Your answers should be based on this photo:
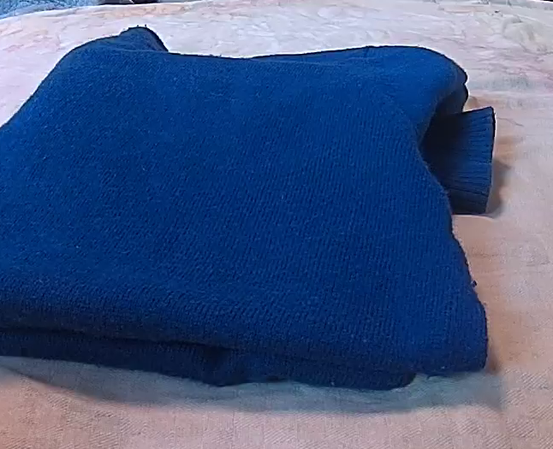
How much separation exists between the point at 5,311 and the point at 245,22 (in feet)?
1.71

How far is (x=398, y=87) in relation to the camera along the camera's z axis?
26.1 centimetres

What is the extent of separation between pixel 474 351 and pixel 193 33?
0.51m

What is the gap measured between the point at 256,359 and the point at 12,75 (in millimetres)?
453

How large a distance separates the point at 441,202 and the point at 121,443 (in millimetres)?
119

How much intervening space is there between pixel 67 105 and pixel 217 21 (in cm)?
41.5

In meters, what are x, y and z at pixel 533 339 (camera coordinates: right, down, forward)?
(0.078, 0.034, 0.181)

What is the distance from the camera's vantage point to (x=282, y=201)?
0.19m

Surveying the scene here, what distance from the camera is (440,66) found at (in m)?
0.28

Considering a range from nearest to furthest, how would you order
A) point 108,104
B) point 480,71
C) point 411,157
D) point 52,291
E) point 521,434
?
point 521,434
point 52,291
point 411,157
point 108,104
point 480,71

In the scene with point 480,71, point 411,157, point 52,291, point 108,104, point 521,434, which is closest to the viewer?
point 521,434

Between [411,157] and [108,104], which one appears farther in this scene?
[108,104]

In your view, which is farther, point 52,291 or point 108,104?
point 108,104

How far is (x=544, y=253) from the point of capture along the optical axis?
0.22 meters

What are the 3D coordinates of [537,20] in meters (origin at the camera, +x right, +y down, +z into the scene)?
(0.284, -0.239, 0.650)

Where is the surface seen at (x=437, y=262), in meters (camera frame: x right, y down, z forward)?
(0.045, 0.010, 0.176)

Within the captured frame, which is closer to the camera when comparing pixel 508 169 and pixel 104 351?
pixel 104 351

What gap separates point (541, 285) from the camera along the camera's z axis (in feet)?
0.68

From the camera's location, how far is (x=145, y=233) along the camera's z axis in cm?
18.6

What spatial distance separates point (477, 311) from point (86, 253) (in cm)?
11.1

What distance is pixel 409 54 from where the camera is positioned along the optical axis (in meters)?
0.31

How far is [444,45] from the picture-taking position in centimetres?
52.9

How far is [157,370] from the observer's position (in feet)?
0.58
